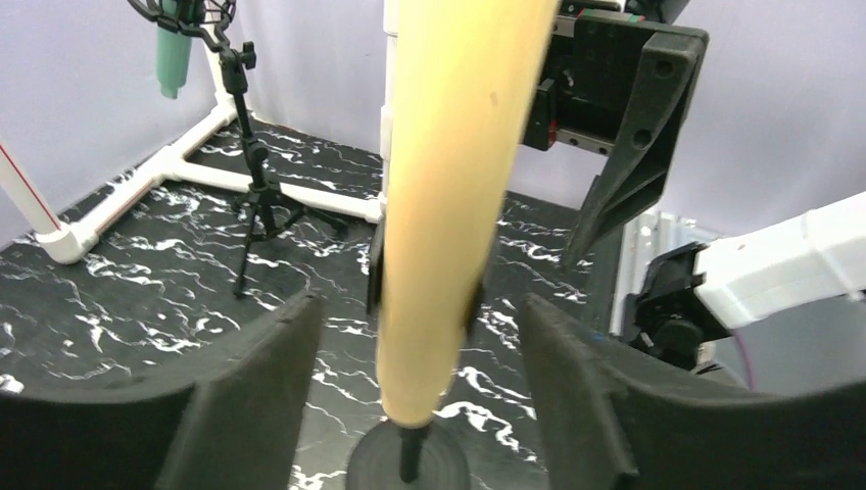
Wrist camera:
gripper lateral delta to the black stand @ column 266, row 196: left 18.8 centimetres
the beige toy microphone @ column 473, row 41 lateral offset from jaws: right 1.2 centimetres
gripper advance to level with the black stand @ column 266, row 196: 30.3 centimetres
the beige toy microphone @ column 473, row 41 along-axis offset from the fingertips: 0.5 centimetres
